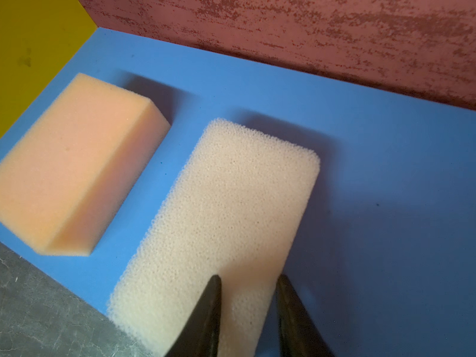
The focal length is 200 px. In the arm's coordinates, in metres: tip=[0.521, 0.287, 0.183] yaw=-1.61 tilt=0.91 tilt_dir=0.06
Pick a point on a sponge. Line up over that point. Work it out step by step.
Sponge: pixel (224, 227)
Where the gripper would land: (243, 288)
Gap right in the picture ≈ -0.008 m
Gap up in the picture ≈ 0.025 m
Picture right, in the arm's axes = (cos(yaw), sin(yaw)) = (cos(-1.61), sin(-1.61)) = (-0.039, -0.999)
Picture up, in the arm's axes = (-sin(yaw), cos(yaw)) = (0.999, -0.039)
Move = gap right * picture right + gap up * picture up = -0.008 * (-0.039, -0.999) + 0.025 * (0.999, -0.039) = (0.025, 0.007) m
New position = tip + move = (0.521, 0.287) + (0.025, 0.007) = (0.546, 0.294) m
Length of the move = sqrt(0.025^2 + 0.007^2) = 0.026 m
Lined up to begin with (within 0.02 m)? 0.026 >= 0.02, so no
